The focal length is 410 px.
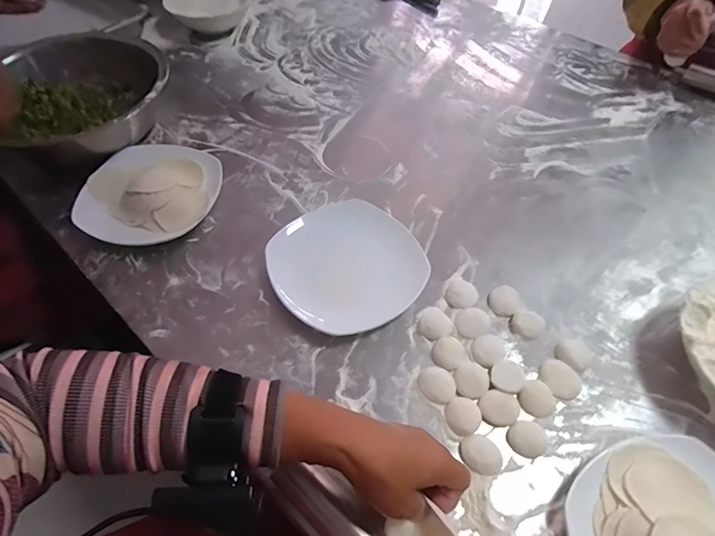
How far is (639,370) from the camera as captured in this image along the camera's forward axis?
45.3 centimetres

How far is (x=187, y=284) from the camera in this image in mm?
486

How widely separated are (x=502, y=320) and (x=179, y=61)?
0.75m

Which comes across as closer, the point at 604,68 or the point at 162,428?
the point at 162,428

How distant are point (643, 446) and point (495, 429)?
5.04 inches

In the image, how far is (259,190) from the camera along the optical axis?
0.58 m

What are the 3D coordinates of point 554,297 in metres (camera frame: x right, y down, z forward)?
(0.235, 0.035, 0.496)

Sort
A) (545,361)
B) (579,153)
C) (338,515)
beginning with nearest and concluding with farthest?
(338,515), (545,361), (579,153)

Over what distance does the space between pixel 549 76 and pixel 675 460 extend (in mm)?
673

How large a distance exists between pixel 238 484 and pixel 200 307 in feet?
0.78

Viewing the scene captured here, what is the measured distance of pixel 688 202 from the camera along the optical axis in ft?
1.95

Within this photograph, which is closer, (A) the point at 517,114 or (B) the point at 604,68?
(A) the point at 517,114

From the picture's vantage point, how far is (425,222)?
0.56 metres

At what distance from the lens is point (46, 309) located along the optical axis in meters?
0.60

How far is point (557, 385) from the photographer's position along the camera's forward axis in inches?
16.83

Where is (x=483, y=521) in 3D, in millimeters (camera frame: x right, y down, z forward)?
(109, 221, 360)

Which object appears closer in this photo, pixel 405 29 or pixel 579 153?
pixel 579 153

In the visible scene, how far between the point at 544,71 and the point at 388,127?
36.0cm

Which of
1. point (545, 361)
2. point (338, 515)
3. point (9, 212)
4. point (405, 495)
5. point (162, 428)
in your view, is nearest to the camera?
point (162, 428)

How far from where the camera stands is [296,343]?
0.45 metres

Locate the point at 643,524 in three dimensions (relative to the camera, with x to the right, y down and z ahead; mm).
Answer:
(233, 210, 341)

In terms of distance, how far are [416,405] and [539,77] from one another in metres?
0.67

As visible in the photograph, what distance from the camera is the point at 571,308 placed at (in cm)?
48.8
